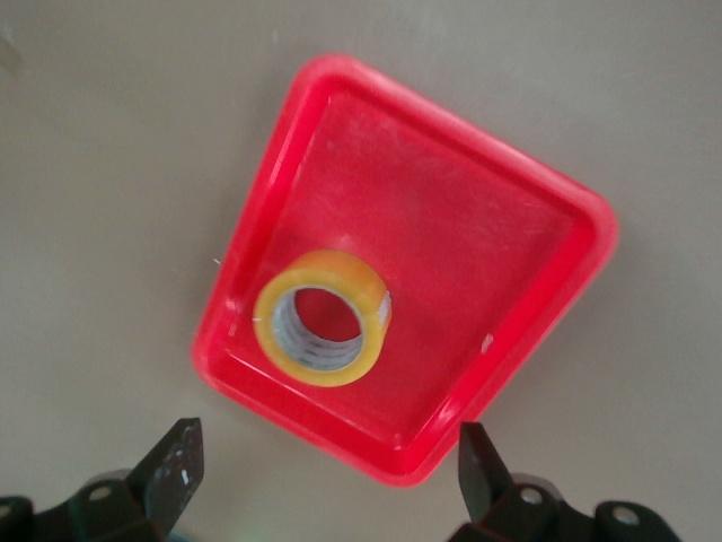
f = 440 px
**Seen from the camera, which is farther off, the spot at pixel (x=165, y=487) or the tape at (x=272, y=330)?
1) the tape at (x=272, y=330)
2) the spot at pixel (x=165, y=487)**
1

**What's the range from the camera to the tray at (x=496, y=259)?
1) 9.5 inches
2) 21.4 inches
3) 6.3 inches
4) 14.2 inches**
4

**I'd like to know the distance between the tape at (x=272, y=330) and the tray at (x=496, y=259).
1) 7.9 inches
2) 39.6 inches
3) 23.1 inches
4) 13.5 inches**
1

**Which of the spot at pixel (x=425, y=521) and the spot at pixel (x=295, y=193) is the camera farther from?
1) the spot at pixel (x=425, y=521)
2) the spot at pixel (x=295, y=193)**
1

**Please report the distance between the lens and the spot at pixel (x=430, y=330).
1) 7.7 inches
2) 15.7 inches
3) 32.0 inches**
2

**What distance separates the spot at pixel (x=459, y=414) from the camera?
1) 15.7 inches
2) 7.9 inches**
1

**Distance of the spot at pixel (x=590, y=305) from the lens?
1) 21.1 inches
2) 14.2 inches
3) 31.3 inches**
2

